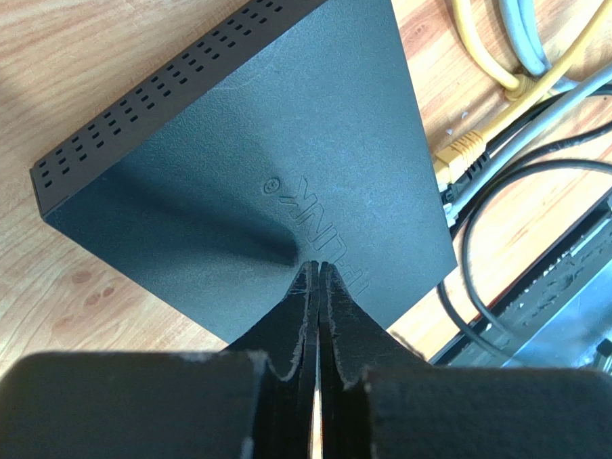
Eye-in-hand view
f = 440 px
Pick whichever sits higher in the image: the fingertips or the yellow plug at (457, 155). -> the yellow plug at (457, 155)
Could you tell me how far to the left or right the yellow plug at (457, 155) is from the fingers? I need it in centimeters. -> 5.8 centimeters right
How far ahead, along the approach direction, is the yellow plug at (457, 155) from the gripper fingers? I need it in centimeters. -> 5.9 centimeters
